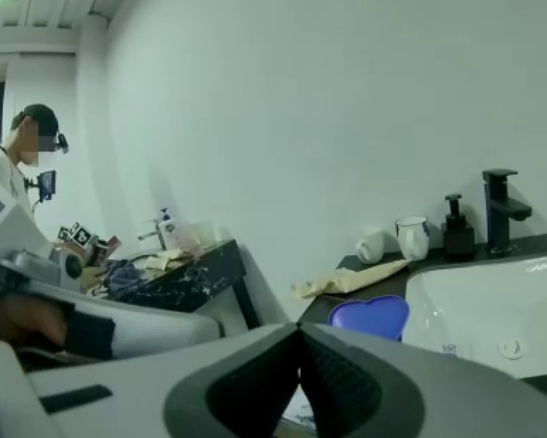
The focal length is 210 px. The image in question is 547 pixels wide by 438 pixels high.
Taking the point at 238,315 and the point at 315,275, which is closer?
the point at 315,275

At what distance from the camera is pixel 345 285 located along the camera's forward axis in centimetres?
40.3

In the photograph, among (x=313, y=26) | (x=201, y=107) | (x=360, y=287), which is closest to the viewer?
(x=360, y=287)

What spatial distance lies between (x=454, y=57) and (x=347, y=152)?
34.9 centimetres

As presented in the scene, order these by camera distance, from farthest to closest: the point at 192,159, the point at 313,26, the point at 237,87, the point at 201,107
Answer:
1. the point at 192,159
2. the point at 201,107
3. the point at 237,87
4. the point at 313,26

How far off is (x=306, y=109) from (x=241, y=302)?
0.737 m

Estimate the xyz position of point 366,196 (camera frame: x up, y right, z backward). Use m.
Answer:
(0.060, 0.239, -0.519)

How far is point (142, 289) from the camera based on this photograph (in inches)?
20.37

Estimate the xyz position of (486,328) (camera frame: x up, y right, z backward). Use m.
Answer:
(-0.159, 0.301, -0.198)

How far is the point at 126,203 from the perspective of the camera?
139.2cm

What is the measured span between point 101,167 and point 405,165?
1772mm

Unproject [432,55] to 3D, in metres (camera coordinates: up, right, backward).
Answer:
(0.378, 0.351, -0.337)

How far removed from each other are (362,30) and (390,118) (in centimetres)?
24.6

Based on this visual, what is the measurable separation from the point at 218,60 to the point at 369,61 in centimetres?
53.2

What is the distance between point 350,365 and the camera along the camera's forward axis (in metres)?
0.063

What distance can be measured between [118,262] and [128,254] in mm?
947

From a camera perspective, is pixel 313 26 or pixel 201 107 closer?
pixel 313 26

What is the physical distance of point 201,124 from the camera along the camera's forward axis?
0.784 meters

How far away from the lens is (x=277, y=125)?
61.0cm

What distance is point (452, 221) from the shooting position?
0.378m

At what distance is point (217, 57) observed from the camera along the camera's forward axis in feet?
2.202

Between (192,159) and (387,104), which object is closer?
(387,104)

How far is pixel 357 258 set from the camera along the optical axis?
552 millimetres
